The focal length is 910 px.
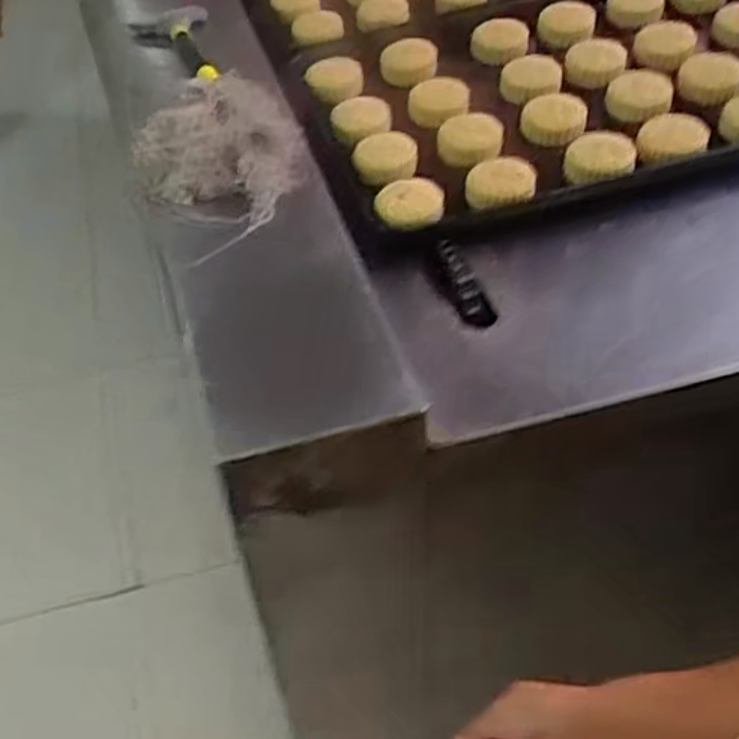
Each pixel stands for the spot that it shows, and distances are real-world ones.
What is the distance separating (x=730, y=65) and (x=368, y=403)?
0.672 metres

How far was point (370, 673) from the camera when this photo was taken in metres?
1.015

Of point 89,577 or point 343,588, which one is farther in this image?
point 89,577

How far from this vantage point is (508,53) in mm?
1217

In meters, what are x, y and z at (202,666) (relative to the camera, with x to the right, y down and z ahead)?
(-0.299, 0.530, 1.587)

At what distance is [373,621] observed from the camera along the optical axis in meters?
0.960

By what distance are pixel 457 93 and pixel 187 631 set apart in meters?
1.022

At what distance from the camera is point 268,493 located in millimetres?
754

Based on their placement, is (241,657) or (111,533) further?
(111,533)

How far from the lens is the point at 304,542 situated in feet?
2.719

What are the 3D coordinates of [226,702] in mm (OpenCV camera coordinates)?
(-255, 591, 1582)

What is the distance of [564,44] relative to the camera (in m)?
1.216

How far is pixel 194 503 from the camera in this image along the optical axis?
1.844m

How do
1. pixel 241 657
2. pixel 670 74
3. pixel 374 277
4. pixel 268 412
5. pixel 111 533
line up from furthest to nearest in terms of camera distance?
1. pixel 111 533
2. pixel 241 657
3. pixel 670 74
4. pixel 374 277
5. pixel 268 412

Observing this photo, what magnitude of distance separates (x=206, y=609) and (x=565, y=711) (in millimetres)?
1076

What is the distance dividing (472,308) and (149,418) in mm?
1122

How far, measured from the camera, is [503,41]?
1.229 meters

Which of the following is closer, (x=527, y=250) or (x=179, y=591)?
(x=527, y=250)

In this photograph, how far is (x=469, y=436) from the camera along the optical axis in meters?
0.780

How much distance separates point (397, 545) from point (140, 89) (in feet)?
2.321

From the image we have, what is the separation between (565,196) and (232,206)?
341 mm

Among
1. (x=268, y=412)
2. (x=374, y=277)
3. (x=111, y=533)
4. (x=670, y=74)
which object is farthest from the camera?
(x=111, y=533)

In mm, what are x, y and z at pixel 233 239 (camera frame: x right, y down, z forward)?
(-138, -131, 911)
